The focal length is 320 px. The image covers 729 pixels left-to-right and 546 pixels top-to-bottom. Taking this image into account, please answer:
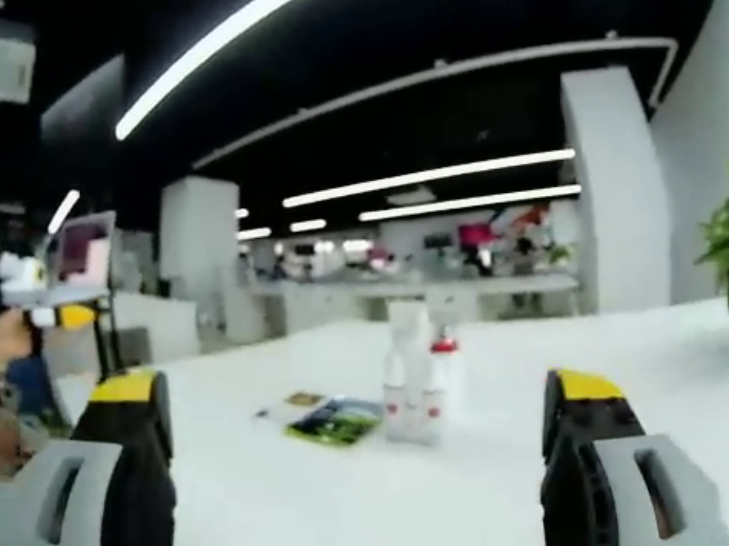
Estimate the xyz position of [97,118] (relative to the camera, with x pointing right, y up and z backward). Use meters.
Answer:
(-0.778, 0.417, -0.624)

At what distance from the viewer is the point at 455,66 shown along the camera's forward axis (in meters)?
2.24

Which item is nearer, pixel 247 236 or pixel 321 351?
pixel 321 351

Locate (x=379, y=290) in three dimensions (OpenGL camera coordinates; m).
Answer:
(0.139, -0.162, -2.974)

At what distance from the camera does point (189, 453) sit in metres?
0.34

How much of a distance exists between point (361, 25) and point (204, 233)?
3.38m

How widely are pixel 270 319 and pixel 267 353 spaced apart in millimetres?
2924

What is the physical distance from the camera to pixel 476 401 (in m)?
0.50

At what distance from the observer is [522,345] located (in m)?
0.77

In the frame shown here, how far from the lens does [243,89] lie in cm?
278.9

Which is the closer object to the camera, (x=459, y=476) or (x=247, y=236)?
(x=459, y=476)

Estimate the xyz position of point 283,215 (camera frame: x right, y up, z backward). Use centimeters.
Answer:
(-135.0, 94.0, -522.6)

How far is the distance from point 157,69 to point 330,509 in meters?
3.23

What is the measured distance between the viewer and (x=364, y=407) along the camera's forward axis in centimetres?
51.9

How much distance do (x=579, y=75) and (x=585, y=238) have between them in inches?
58.57

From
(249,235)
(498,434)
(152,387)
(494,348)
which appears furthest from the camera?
(249,235)

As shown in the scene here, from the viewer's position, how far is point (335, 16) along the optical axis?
74.82 inches

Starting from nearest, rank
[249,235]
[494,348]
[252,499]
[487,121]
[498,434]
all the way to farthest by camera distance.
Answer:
[252,499] → [498,434] → [494,348] → [487,121] → [249,235]

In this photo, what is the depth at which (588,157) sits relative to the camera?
211.3cm

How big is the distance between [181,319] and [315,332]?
140.7 cm

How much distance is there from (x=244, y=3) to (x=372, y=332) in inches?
77.13

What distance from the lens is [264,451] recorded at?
374mm

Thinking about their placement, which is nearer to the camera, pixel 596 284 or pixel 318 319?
pixel 596 284
